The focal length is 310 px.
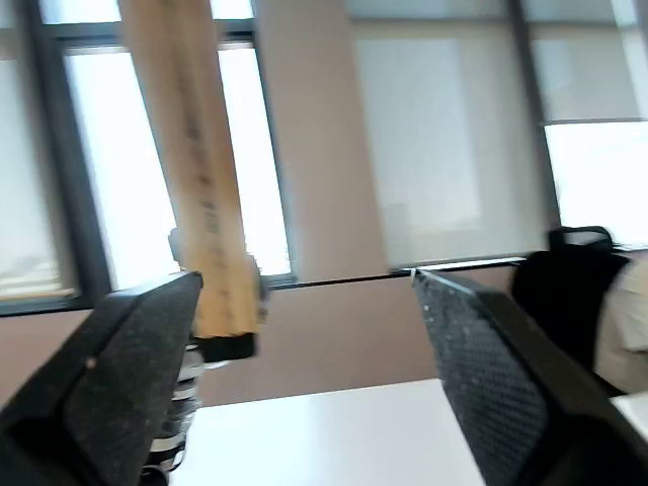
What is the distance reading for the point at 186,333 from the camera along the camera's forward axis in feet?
0.309

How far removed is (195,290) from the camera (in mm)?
100

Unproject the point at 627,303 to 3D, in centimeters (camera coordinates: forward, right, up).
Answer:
(87.2, 88.7, -12.2)

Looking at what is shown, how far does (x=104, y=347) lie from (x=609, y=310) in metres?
1.260

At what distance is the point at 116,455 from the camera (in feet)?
0.205

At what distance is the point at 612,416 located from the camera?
44mm

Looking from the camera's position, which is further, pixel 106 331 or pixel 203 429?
pixel 203 429

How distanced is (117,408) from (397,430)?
27.39 inches

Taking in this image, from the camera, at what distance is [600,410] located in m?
0.045

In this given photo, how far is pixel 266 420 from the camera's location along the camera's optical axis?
28.51 inches

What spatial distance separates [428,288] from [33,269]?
1850 mm

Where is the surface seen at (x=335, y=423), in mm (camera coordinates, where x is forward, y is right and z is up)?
(687, 41, -364)

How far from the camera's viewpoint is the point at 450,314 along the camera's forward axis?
0.077 metres

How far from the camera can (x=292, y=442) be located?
0.634 m

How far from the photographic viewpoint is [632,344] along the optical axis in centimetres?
82.4

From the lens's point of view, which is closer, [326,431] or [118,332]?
[118,332]

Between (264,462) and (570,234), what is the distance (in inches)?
58.88

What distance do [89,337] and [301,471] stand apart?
610mm

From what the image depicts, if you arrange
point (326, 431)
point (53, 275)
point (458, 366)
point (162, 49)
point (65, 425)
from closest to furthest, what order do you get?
point (65, 425)
point (458, 366)
point (162, 49)
point (326, 431)
point (53, 275)

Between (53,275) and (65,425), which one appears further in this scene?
(53,275)

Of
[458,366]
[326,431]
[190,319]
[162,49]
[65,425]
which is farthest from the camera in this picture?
[326,431]

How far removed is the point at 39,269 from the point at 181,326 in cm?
178.4

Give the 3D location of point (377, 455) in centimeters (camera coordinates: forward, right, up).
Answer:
(57.7, 11.3, -36.4)
